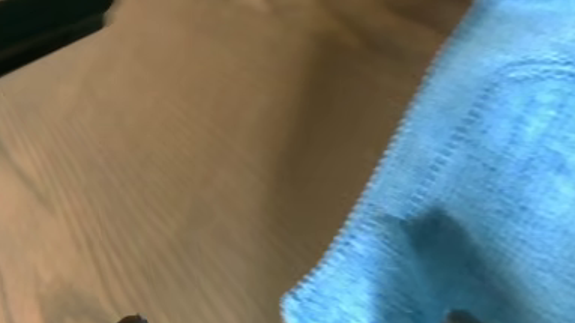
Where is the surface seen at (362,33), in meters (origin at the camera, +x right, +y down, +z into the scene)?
(0.034, -0.058, 0.222)

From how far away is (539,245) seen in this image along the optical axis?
0.416 ft

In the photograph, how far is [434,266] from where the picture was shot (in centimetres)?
13.9

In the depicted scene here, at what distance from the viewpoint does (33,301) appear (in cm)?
30.3

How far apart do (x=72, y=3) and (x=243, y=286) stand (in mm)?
136

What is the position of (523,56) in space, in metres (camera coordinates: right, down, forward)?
(0.063, -0.028, 0.130)

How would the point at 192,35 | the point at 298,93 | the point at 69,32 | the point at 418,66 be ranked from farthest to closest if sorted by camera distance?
the point at 192,35 > the point at 298,93 > the point at 418,66 > the point at 69,32

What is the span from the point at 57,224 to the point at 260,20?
0.187 metres

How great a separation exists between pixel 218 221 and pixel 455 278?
0.126 metres

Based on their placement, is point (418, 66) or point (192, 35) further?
point (192, 35)

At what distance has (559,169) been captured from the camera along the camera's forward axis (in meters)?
0.126

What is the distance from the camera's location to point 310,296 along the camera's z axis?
5.53 inches

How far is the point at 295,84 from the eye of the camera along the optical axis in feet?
0.775

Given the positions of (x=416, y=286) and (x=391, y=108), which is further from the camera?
(x=391, y=108)

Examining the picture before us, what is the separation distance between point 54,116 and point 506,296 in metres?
0.349

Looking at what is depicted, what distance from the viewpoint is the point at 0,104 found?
17.76 inches

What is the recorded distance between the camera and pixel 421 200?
142 millimetres

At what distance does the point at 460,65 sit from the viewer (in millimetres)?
143

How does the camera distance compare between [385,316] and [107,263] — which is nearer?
[385,316]

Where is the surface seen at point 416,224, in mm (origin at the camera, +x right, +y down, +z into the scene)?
(38, 18, 141)

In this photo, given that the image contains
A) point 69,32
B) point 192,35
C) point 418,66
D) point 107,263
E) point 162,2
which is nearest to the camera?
point 69,32

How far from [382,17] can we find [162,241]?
6.06 inches

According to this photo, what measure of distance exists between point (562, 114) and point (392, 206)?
5.1 centimetres
